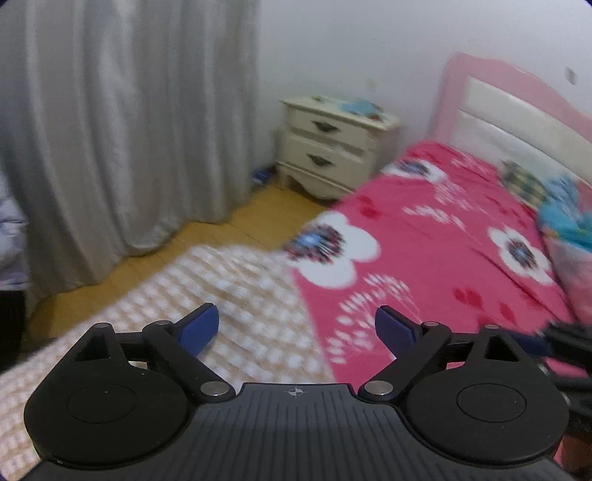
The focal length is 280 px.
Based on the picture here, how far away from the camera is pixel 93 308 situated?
891mm

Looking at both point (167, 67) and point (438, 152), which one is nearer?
point (167, 67)

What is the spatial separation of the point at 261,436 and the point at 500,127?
149.1 centimetres

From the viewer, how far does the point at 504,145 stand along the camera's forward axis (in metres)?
1.016

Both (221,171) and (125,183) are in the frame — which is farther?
(221,171)

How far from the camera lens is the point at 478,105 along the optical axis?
1.027 m

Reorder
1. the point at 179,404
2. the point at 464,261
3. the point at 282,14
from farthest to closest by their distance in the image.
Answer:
the point at 282,14 > the point at 464,261 > the point at 179,404

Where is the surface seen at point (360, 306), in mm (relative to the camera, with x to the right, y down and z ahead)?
(96, 99, 420)

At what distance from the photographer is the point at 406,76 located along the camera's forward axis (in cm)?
123.2

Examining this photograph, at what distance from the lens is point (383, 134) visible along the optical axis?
1.190m

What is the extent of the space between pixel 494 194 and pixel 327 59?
1.124 meters

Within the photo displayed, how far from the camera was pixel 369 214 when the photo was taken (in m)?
0.637

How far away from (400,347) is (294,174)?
1538mm

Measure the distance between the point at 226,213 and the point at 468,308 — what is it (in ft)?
4.007

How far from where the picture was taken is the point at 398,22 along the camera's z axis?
105.3 centimetres

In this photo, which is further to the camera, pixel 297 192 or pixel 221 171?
pixel 297 192

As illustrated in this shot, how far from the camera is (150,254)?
1.178 metres

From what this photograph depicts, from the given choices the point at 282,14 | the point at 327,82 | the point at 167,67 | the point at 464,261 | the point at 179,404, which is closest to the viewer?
the point at 179,404

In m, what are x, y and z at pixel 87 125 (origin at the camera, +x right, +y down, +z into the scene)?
(-0.730, -0.403, 0.683)

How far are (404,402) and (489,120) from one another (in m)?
1.465

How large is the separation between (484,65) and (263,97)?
46.93 inches

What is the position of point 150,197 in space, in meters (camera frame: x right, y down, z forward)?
(-0.646, -0.197, 1.074)

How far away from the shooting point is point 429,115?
4.155 ft
